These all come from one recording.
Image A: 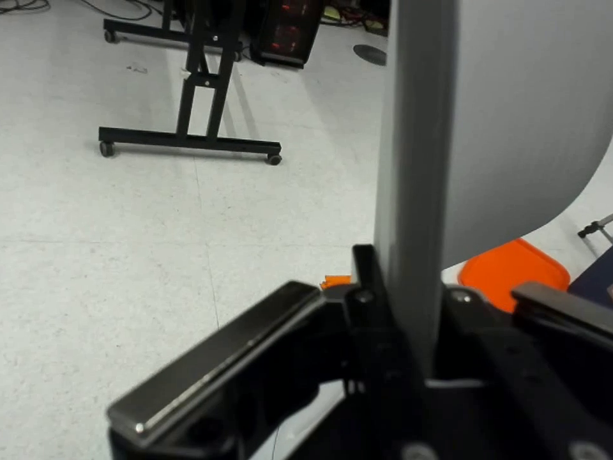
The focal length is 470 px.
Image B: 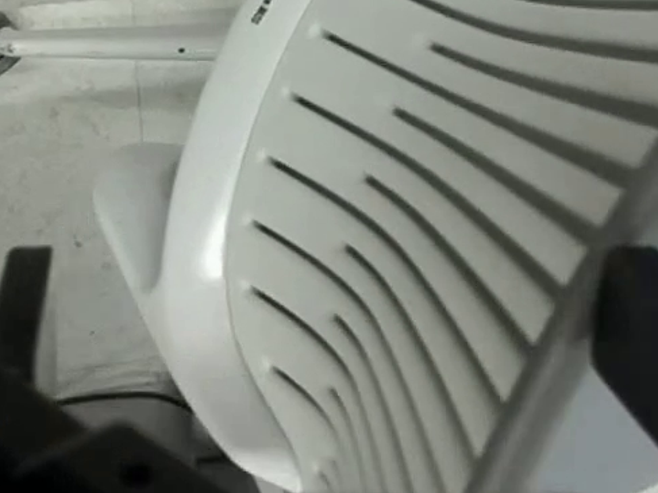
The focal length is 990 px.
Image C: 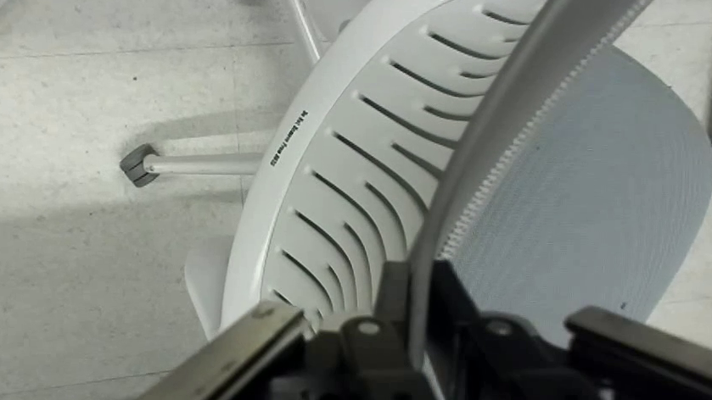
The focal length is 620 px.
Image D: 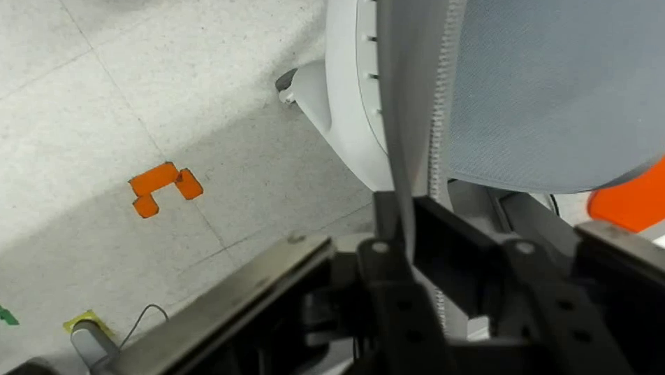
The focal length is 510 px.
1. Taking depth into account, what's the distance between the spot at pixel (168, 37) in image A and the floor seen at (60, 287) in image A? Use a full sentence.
The direct distance between the spot at pixel (168, 37) in image A and the floor seen at (60, 287) in image A works out to 126 cm.
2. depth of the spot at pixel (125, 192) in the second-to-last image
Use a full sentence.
The spot at pixel (125, 192) in the second-to-last image has a depth from the camera of 108 cm.
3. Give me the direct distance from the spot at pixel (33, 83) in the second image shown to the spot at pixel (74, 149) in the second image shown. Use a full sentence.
Measured in 3D, the distance from the spot at pixel (33, 83) in the second image shown to the spot at pixel (74, 149) in the second image shown is 9 cm.
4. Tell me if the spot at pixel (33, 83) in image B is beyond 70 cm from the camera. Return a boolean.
True
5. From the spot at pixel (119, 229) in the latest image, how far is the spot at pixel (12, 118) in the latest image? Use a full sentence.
Measured point to point, the spot at pixel (119, 229) in the latest image and the spot at pixel (12, 118) in the latest image are 32 cm apart.
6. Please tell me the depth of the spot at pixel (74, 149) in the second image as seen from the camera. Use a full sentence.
The spot at pixel (74, 149) in the second image has a depth from the camera of 112 cm.
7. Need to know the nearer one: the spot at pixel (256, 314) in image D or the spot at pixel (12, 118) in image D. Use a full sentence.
Of the spot at pixel (256, 314) in image D and the spot at pixel (12, 118) in image D, the one in front from the camera's view is the spot at pixel (256, 314) in image D.
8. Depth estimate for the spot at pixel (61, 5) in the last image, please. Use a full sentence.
The depth of the spot at pixel (61, 5) in the last image is 99 cm.
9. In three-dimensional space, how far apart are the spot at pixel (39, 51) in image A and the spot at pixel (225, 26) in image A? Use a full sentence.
The vector from the spot at pixel (39, 51) in image A to the spot at pixel (225, 26) in image A has a length of 85 cm.
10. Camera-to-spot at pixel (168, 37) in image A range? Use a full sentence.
The z-distance from the camera to the spot at pixel (168, 37) in image A is 191 cm.
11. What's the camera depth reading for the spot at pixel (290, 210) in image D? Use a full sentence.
The estimated depth of the spot at pixel (290, 210) in image D from the camera is 123 cm.
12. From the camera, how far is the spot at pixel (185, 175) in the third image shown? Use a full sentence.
The camera's distance to the spot at pixel (185, 175) in the third image shown comes out to 110 cm.
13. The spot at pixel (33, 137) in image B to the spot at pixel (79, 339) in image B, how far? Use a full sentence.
The actual distance between the spot at pixel (33, 137) in image B and the spot at pixel (79, 339) in image B is close to 27 cm.
